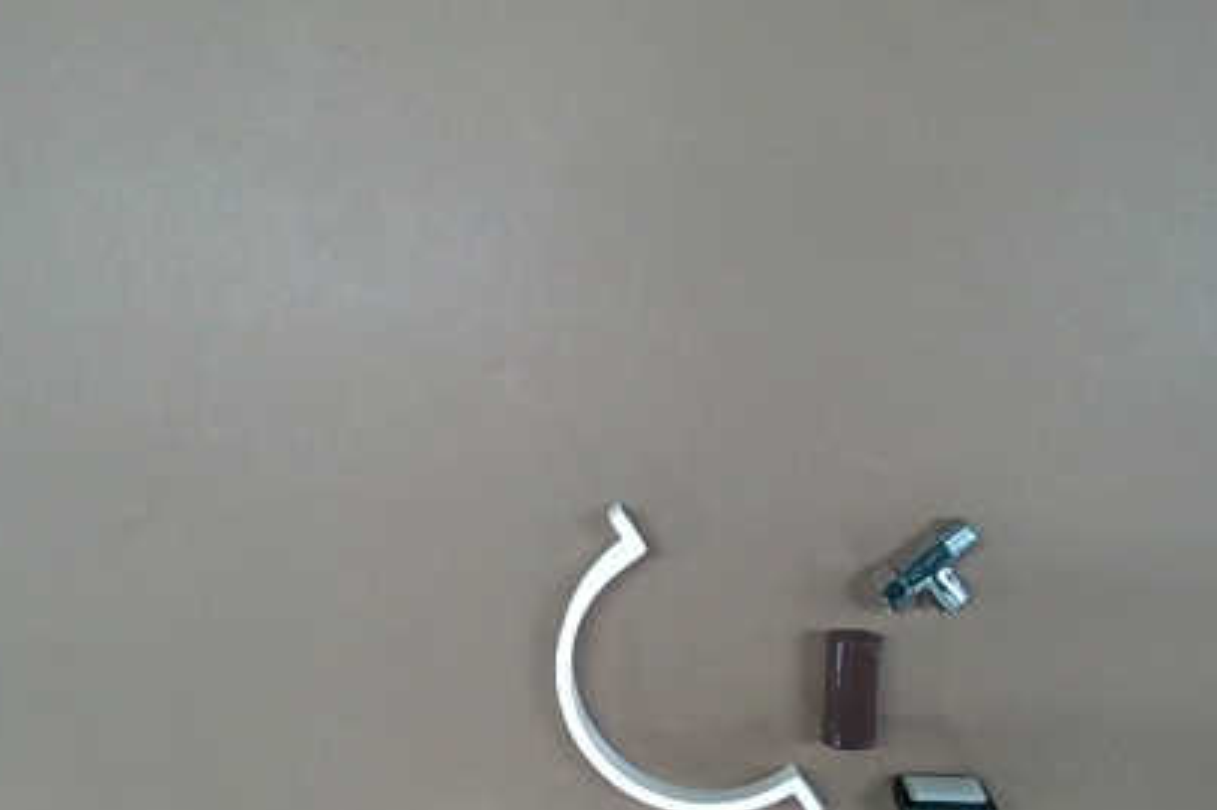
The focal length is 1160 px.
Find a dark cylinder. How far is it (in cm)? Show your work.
Pixel: (850, 724)
Edges: (849, 749), (854, 629)
Size in the image = sqrt((854 - 849)**2 + (749 - 629)**2) = 120 px
True size ~ 6.5 cm
Distance = focal length * true size / size in the image = 1160 * 6.5 / 120 = 62.8 cm
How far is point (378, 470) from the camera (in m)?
0.633
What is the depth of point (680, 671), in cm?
64.3
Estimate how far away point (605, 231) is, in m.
0.608
